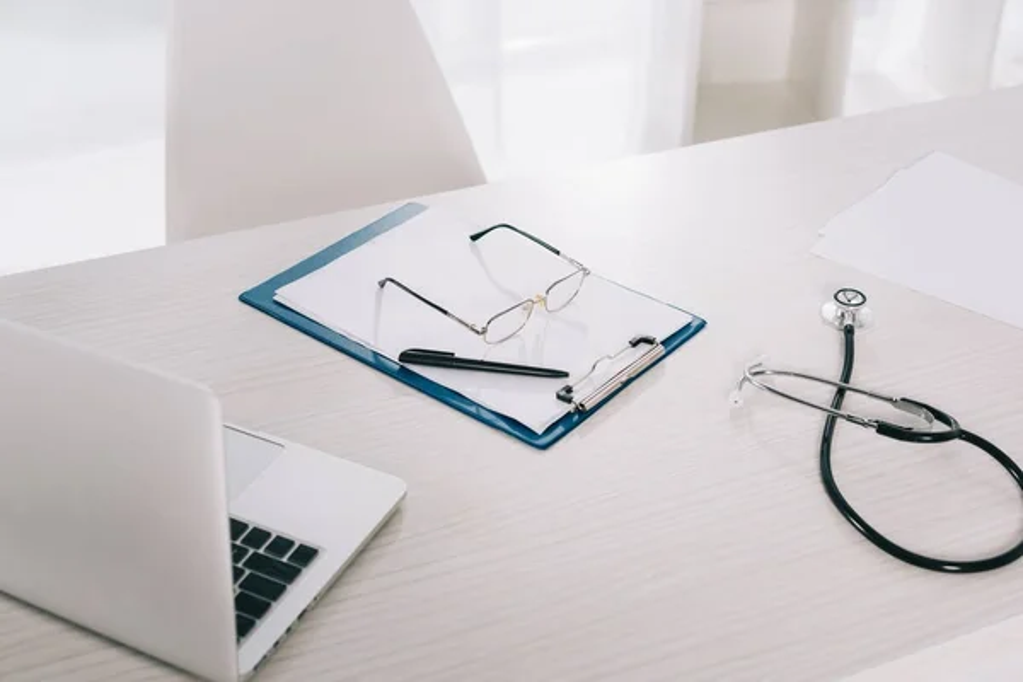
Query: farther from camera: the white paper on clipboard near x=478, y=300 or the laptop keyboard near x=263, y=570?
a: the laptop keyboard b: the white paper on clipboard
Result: b
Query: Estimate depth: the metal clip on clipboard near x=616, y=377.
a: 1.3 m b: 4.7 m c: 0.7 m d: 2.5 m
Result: a
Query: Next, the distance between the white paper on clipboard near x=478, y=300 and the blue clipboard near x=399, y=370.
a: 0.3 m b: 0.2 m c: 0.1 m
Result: c
